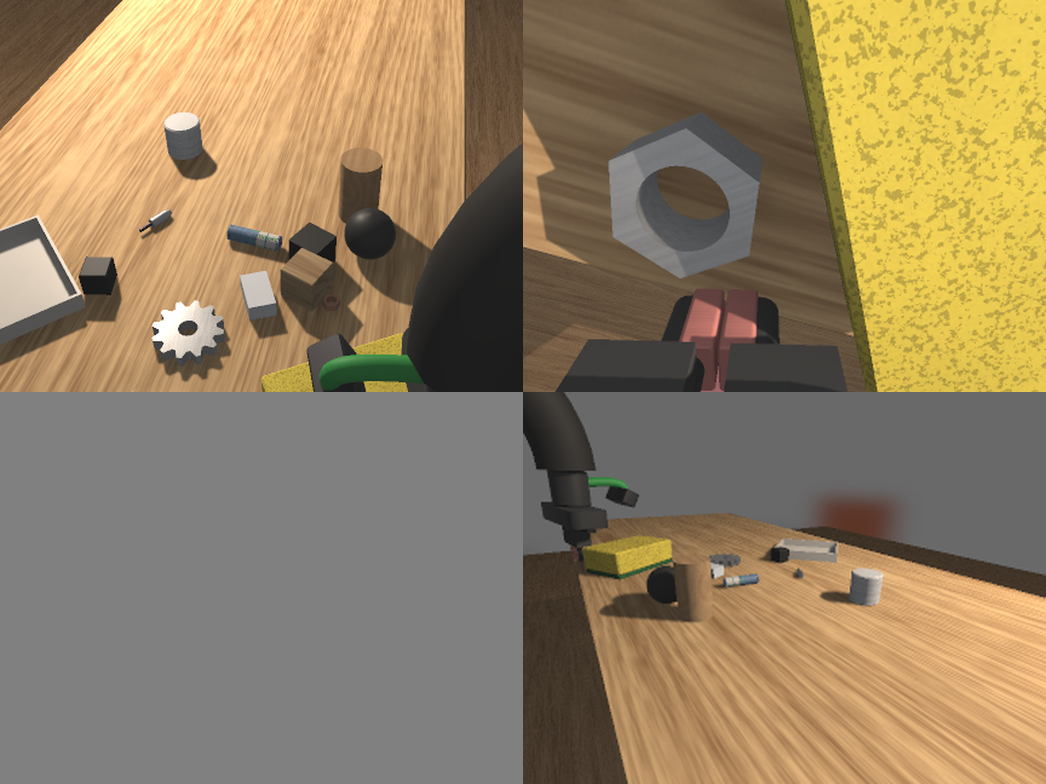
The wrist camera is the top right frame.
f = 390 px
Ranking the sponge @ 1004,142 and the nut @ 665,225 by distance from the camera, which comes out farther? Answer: the nut
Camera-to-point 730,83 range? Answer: 9.2cm
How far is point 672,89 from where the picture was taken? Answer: 9.2cm
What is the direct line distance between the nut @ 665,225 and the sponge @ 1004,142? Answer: 7.4cm
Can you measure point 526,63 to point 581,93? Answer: 1.3cm
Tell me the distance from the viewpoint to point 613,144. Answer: 9.7cm
